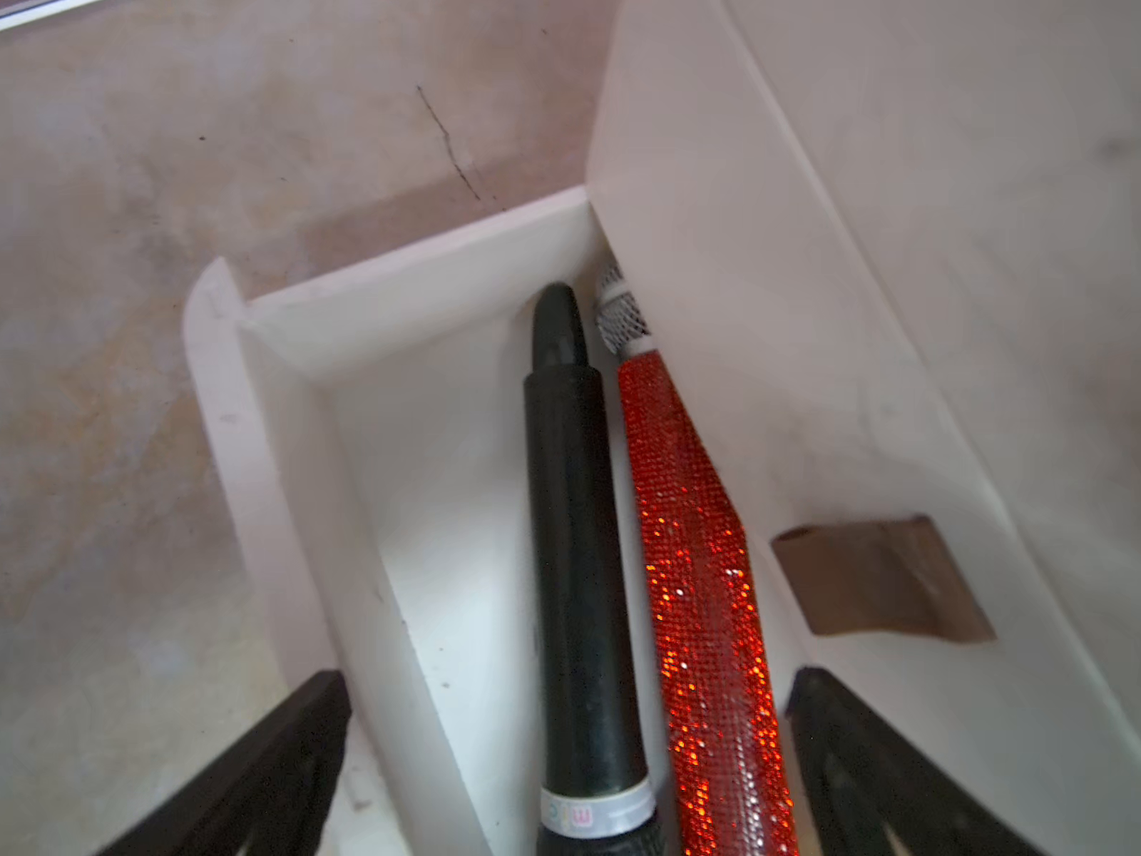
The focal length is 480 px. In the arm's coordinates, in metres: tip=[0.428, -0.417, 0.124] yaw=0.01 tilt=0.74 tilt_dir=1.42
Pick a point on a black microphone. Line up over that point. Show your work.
Black microphone: pixel (595, 782)
Going straight down, the gripper lands at: (537, 635)
Offset right in the picture ≈ 0.018 m
Offset up in the picture ≈ -0.038 m
Picture right, in the arm's axes = (cos(yaw), sin(yaw)) = (cos(0.01), sin(0.01)) = (1.000, 0.010)
Picture up, in the arm's axes = (-sin(yaw), cos(yaw)) = (-0.010, 1.000)
Move = offset right · picture right + offset up · picture up = 0.018 · (1.000, 0.010) + (-0.038) · (-0.010, 1.000) = (0.018, -0.038) m
Goal = tip + move = (0.428, -0.417) + (0.018, -0.038) = (0.446, -0.455) m
Distance to move = √(0.018² + (-0.038)²) = 0.042 m
Lined up before moving (within 0.02 m)? 0.042 ≥ 0.02, so no
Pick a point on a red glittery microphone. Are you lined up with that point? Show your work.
Red glittery microphone: pixel (710, 646)
Going straight down, the gripper lands at: (537, 635)
Offset right in the picture ≈ 0.057 m
Offset up in the picture ≈ -0.003 m
Picture right, in the arm's axes = (cos(yaw), sin(yaw)) = (cos(0.01), sin(0.01)) = (1.000, 0.010)
Picture up, in the arm's axes = (-sin(yaw), cos(yaw)) = (-0.010, 1.000)
Move = offset right · picture right + offset up · picture up = 0.057 · (1.000, 0.010) + (-0.003) · (-0.010, 1.000) = (0.057, -0.002) m
Goal = tip + move = (0.428, -0.417) + (0.057, -0.002) = (0.485, -0.419) m
Distance to move = √(0.057² + (-0.002)²) = 0.057 m
Lined up (within 0.02 m)? 0.057 ≥ 0.02, so no
